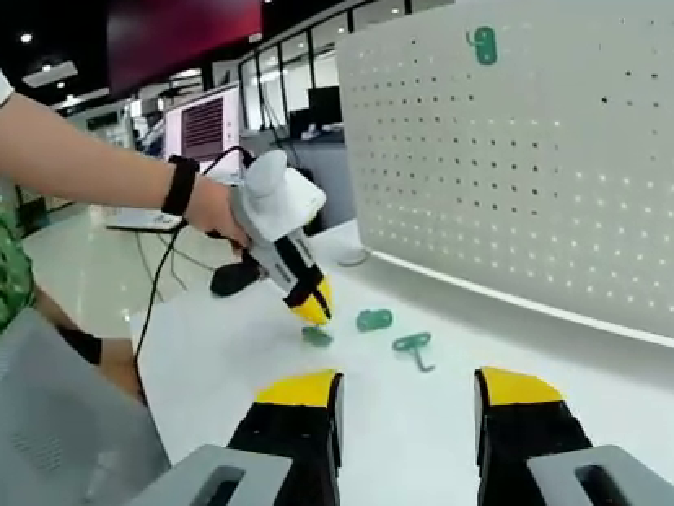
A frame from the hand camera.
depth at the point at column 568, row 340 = 30.9cm.
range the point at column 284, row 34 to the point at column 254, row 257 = 591.8cm.
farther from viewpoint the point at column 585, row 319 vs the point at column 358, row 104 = The point at column 358, row 104.
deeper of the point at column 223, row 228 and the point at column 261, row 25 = The point at column 261, row 25.
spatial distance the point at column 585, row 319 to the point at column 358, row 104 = 43.8cm.
